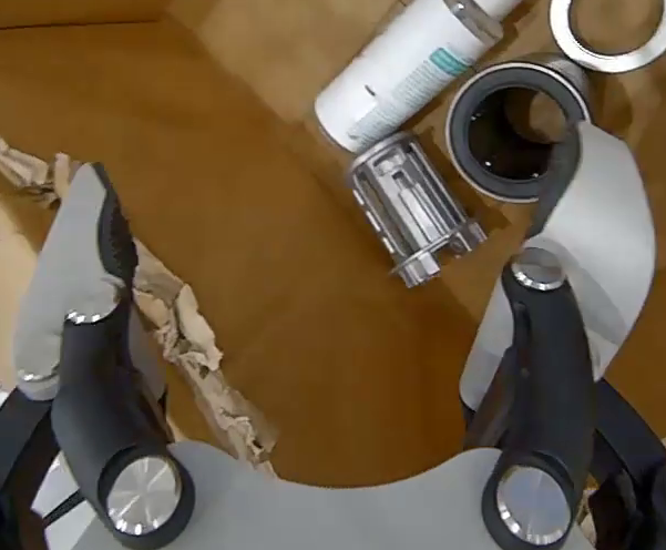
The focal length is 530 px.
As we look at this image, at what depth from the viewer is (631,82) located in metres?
0.21

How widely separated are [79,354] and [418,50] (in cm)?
18.4

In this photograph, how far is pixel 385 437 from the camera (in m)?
0.24

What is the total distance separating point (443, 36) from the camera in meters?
0.21

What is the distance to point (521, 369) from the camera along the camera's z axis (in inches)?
3.20

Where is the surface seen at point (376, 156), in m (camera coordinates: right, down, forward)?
(0.017, -0.054, 0.250)

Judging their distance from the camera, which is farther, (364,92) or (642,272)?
(364,92)

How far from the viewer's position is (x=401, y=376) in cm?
26.2

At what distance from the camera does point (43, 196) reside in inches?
8.21

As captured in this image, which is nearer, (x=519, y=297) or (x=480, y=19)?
(x=519, y=297)

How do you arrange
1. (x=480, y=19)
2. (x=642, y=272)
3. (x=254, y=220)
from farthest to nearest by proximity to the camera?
1. (x=254, y=220)
2. (x=480, y=19)
3. (x=642, y=272)

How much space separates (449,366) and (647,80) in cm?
16.5

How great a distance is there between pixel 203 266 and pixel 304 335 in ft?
0.17

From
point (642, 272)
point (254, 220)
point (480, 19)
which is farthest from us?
point (254, 220)

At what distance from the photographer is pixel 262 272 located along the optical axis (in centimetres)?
25.0

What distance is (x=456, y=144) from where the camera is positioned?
0.20m

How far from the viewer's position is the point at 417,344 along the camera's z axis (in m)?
0.28

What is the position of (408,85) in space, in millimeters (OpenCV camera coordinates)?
(31, -83, 230)

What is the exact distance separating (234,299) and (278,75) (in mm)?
143

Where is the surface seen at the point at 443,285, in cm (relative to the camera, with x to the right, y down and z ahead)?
(5.7, 0.7, 30.3)

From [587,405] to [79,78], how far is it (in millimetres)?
262

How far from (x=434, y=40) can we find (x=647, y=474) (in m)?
0.18

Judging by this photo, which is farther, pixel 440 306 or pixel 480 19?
pixel 440 306
